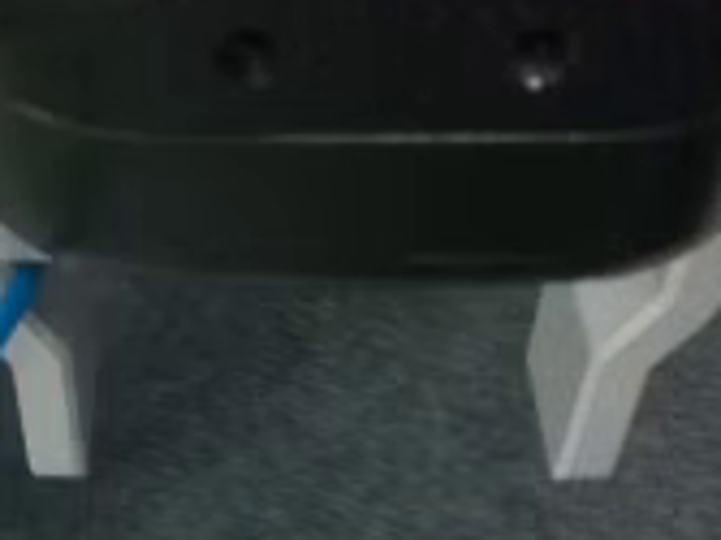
In this image, is the spot at <649, 425> over 700 mm away from the camera? Return a boolean.
false
Find the distance between the spot at <442, 429> and the camera.
about 484 mm
Estimate depth: the spot at <515, 498>.
about 465 mm
